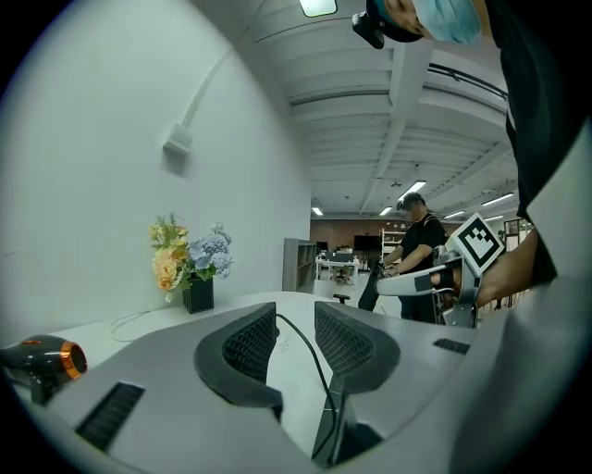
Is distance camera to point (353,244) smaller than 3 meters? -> No.
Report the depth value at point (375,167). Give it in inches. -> Maybe 103.7 inches.
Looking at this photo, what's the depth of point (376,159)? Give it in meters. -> It's about 2.390 meters away.
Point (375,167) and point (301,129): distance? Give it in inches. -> That's roughly 73.7 inches.
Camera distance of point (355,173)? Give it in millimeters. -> Estimated at 3018 millimeters.
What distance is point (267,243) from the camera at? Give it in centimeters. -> I'd estimate 105.3 centimeters.
